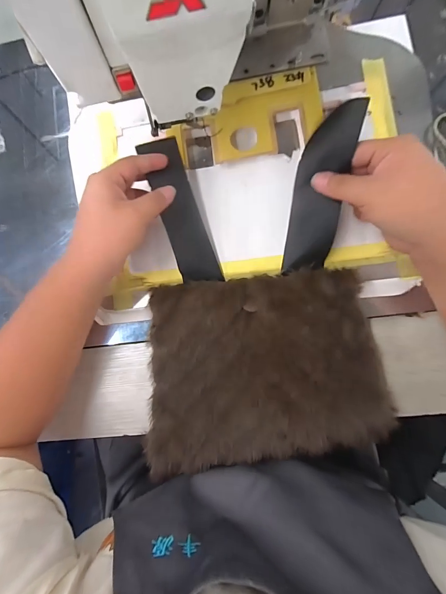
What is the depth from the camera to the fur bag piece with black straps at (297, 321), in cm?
32.6
